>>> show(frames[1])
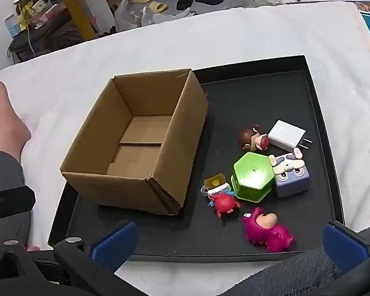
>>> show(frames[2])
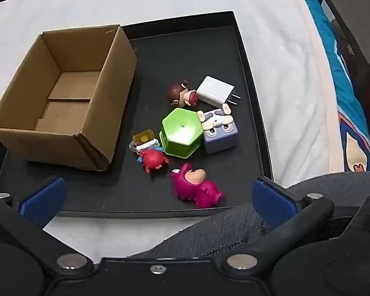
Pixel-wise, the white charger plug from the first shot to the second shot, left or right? left
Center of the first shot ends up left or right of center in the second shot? left
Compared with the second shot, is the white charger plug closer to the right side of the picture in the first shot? yes
